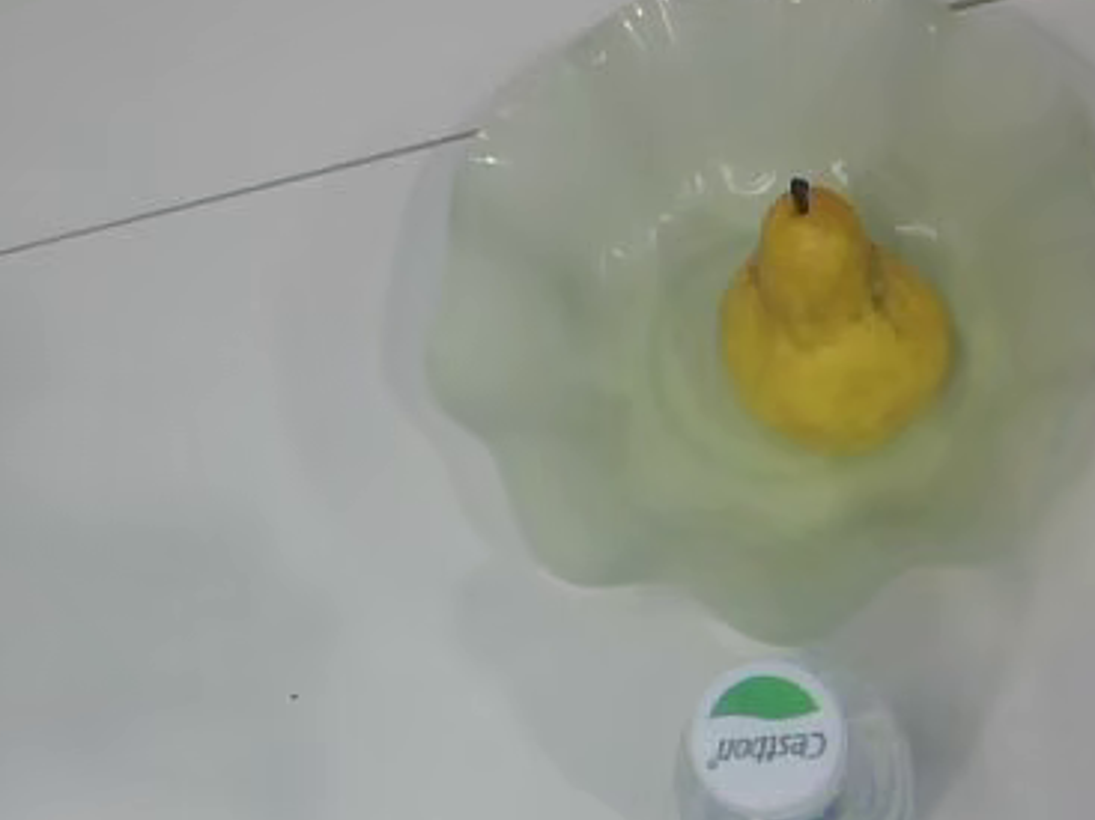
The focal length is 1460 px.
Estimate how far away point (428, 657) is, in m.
0.489
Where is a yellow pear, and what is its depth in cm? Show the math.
Position in the image: (836, 335)
Opposite edges: (752, 260), (911, 418)
Apparent span = √((911 - 752)² + (418 - 260)²) = 224 px
Real span ≈ 7.0 cm
Depth = focal length × real span / apparent span = 1460 × 7.0 / 224 = 45.6 cm
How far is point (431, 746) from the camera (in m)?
0.481
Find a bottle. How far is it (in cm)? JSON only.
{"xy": [792, 767], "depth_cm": 28.9}
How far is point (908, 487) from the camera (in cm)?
47.7
